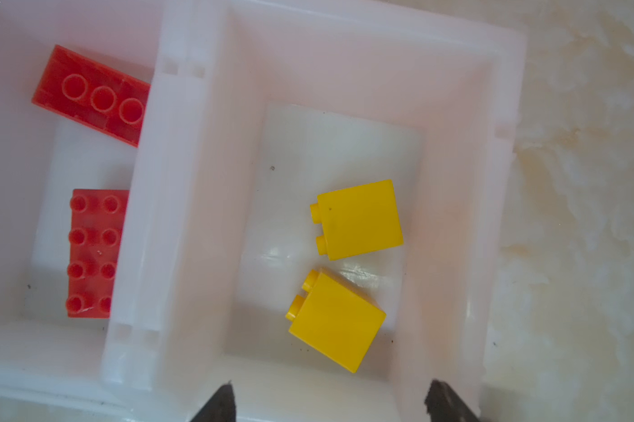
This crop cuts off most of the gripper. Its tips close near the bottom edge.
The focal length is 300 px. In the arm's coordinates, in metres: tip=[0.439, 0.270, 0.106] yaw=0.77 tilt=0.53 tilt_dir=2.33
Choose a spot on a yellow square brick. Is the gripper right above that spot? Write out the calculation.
Yellow square brick: pixel (338, 319)
Going straight down, the gripper lands at: (327, 345)
Offset right in the picture ≈ 0.005 m
Offset up in the picture ≈ 0.011 m
Picture right, in the arm's axes = (cos(yaw), sin(yaw)) = (cos(0.77), sin(0.77)) = (0.718, 0.696)
Picture up, in the arm's axes = (-sin(yaw), cos(yaw)) = (-0.696, 0.718)
Move = offset right × picture right + offset up × picture up = 0.005 × (0.718, 0.696) + 0.011 × (-0.696, 0.718) = (-0.004, 0.011) m
Target = tip + move = (0.439, 0.270) + (-0.004, 0.011) = (0.435, 0.281) m
Length of the move = √((-0.004)² + 0.011²) = 0.012 m
Lined up (within 0.02 m)? 0.012 < 0.02, so yes
